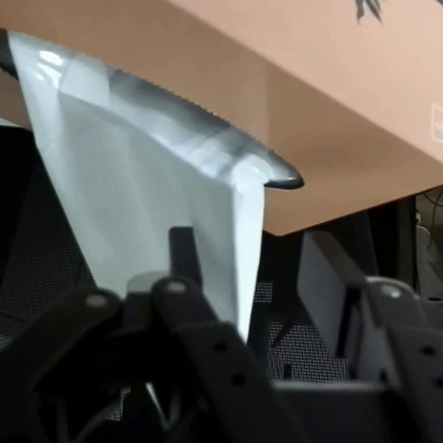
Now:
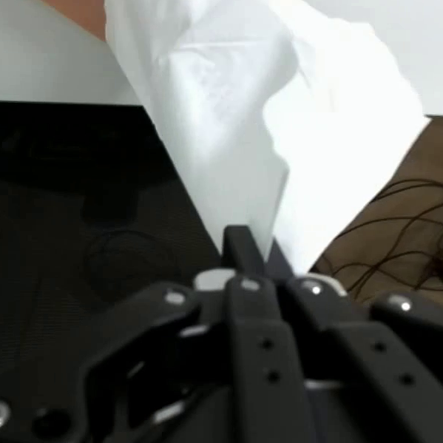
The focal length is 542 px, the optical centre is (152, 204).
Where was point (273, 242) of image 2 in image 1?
moved
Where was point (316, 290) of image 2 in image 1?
on the gripper
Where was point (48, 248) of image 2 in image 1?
hidden
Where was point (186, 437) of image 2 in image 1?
on the gripper
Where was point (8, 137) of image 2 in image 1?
hidden
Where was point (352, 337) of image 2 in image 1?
on the gripper
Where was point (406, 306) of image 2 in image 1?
on the gripper
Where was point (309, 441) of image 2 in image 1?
on the gripper
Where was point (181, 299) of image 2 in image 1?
on the gripper
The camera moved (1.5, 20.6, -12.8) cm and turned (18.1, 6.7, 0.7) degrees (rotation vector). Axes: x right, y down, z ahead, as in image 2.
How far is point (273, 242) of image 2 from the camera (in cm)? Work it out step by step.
Same point in image 1: it moved, so can't triangulate
Depth by eye ≈ 15.4 cm
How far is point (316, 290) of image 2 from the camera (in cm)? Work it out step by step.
Same point in image 1: it moves with the camera, so can't triangulate
Depth by eye ≈ 12.6 cm
